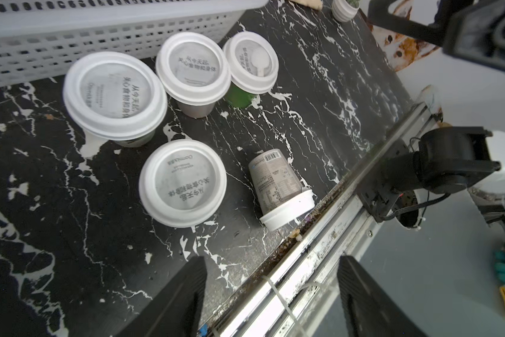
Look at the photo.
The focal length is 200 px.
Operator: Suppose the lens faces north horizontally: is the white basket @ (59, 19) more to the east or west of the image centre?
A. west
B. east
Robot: A
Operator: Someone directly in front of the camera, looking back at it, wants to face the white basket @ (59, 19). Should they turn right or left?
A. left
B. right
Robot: B
